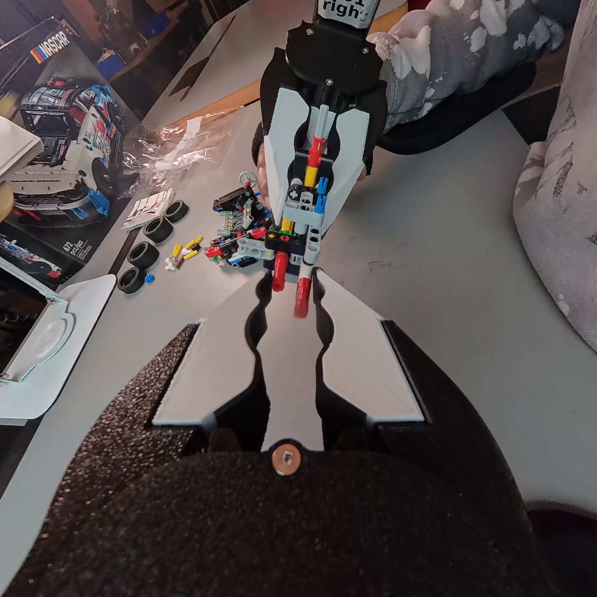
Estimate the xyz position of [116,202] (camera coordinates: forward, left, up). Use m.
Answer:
(0.556, 0.403, 0.213)

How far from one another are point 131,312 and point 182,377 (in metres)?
0.35

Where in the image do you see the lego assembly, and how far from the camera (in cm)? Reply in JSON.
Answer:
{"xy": [302, 219], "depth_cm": 14.3}

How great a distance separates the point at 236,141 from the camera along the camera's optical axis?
0.52 m

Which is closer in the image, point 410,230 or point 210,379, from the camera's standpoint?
point 210,379

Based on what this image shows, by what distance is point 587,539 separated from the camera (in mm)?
113

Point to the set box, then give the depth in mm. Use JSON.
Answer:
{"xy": [58, 155], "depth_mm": 462}

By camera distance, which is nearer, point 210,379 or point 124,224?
point 210,379

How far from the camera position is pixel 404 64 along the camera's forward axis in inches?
9.66

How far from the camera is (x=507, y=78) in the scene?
0.28 metres

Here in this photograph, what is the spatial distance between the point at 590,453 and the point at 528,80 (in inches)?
14.65

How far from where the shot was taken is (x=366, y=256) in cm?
25.6

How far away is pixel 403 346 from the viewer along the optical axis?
0.280 ft

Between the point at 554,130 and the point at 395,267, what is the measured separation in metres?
0.14

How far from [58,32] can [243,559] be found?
817 mm

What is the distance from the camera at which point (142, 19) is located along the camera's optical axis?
246.4cm

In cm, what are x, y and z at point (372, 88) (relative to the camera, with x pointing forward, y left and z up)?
(18.8, -5.5, 15.8)

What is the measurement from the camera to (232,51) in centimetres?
79.7

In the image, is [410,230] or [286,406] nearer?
[286,406]
